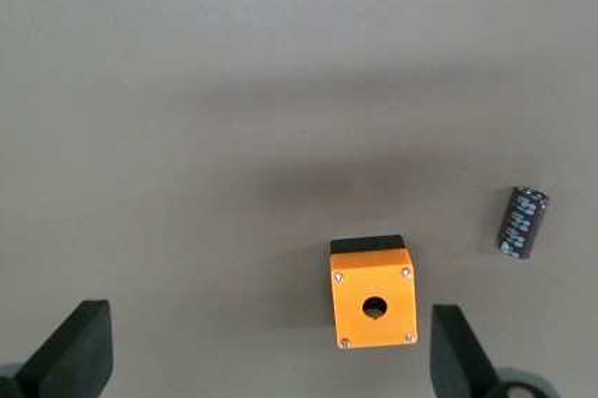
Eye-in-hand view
Relative to the gripper, the orange cube at (371, 298) is on the right.
The arm's lateral step to align the jaws with the cylinder at (525, 222) is 20.9 cm right.
In the pointing direction, the distance still to close between the jaws and the orange cube at (371, 298) is 31.8 cm.
Projected onto the approach axis, the distance from the fingertips to the cylinder at (525, 222) comes to 32.7 cm.
